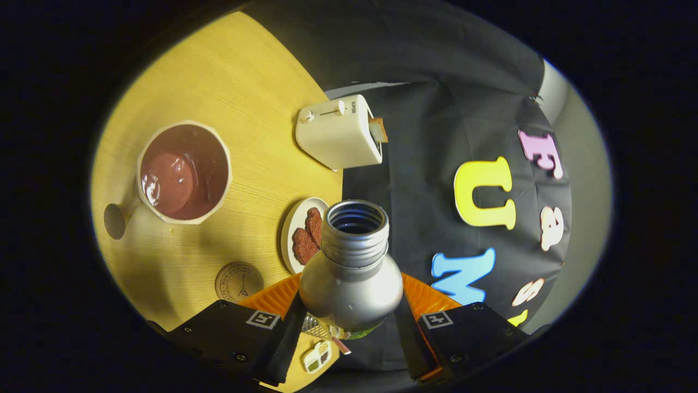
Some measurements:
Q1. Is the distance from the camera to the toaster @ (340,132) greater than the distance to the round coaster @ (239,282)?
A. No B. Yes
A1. B.

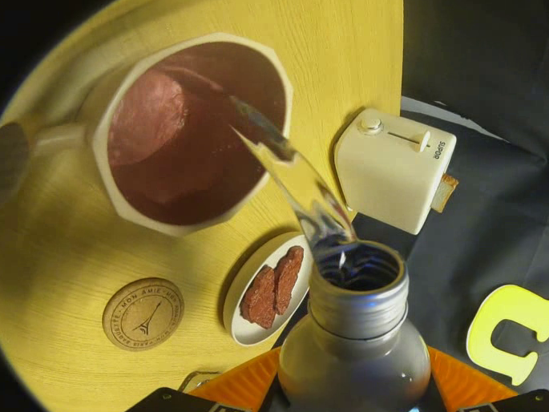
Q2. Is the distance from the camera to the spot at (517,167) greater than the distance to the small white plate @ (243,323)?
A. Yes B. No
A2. A.

